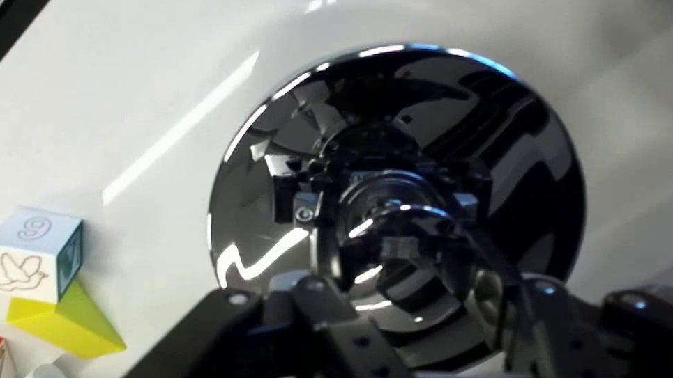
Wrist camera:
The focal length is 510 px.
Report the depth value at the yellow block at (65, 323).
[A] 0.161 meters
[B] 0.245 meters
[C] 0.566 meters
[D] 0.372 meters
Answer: [B]
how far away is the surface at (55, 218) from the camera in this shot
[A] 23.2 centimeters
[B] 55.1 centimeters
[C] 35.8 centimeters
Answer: [A]
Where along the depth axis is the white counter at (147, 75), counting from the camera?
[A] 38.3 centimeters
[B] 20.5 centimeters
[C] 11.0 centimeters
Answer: [B]
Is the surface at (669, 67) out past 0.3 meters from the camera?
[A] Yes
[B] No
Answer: [B]
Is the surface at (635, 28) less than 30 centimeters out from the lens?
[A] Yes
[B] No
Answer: [A]
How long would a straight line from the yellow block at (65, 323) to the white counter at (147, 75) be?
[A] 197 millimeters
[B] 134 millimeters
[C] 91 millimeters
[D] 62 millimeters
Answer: [B]
